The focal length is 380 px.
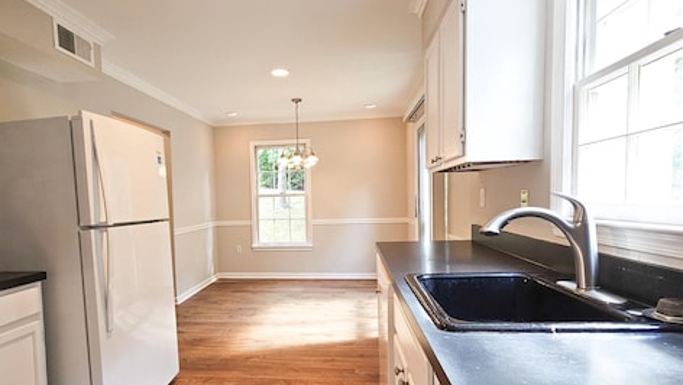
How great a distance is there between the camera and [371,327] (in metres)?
3.59

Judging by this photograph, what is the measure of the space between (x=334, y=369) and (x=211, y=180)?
3922 millimetres

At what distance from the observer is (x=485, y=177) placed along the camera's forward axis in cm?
240

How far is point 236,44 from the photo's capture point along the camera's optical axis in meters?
3.07

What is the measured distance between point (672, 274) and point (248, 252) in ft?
17.6

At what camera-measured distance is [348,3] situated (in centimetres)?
258

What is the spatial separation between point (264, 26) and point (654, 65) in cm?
230

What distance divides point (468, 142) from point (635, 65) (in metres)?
0.57

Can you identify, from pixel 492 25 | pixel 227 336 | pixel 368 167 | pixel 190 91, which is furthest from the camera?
pixel 368 167

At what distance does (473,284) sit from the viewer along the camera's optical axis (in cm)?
150

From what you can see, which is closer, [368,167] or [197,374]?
[197,374]

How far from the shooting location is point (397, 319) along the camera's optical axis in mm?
1442

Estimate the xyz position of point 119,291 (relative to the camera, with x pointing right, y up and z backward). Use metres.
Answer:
(-1.18, -0.53, -1.87)

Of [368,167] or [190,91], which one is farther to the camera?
[368,167]

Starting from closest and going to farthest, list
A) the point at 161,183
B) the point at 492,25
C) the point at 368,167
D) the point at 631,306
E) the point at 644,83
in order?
the point at 631,306
the point at 644,83
the point at 492,25
the point at 161,183
the point at 368,167

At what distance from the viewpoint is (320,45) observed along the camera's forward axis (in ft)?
10.6

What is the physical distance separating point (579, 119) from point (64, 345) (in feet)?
8.33

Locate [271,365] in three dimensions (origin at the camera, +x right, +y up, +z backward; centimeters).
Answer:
(-53, -130, -273)

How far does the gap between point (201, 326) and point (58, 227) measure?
2.19 metres

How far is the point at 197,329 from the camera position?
11.5 feet

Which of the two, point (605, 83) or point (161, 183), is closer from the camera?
point (605, 83)

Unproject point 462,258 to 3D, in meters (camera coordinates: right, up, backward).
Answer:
(0.58, -0.33, -1.91)

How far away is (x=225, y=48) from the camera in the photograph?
314 cm
